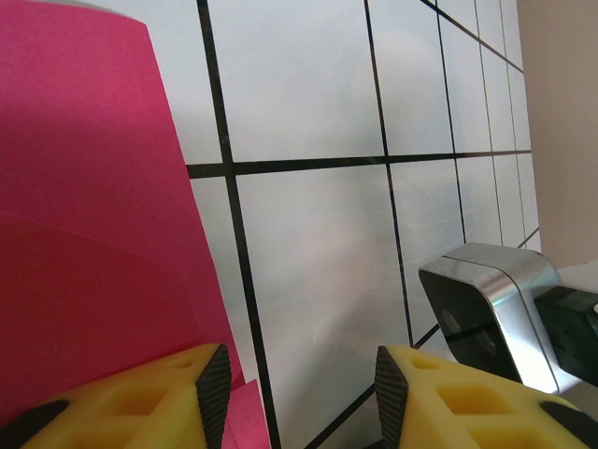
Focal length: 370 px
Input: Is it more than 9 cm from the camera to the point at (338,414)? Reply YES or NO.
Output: YES
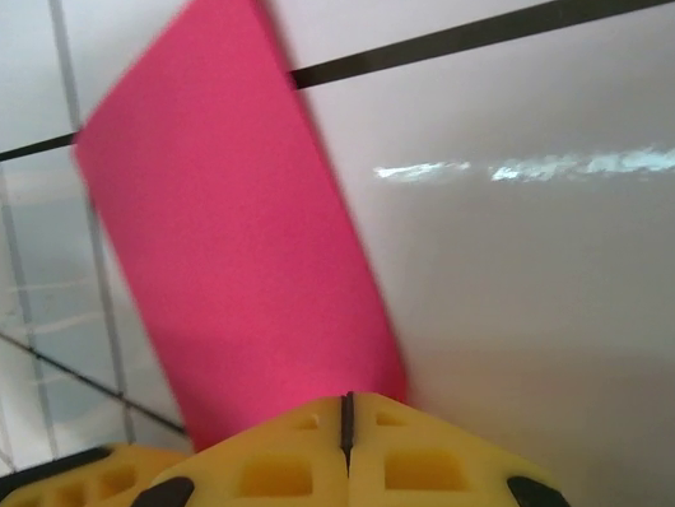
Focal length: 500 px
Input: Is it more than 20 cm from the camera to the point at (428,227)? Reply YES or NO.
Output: NO
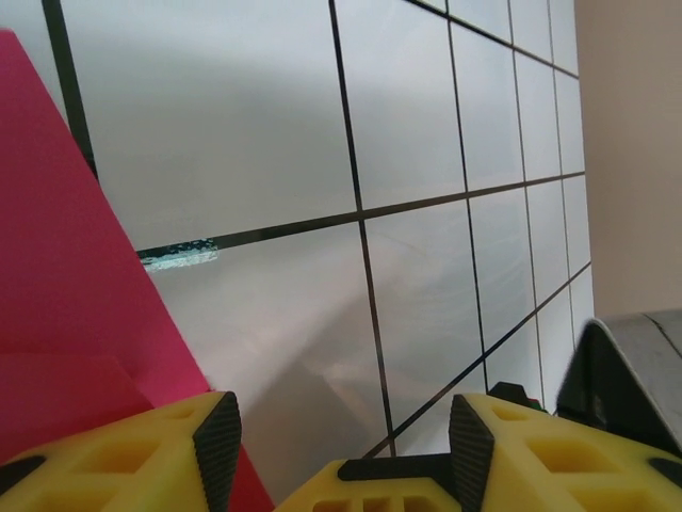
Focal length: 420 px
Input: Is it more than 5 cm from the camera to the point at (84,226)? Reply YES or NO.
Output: YES
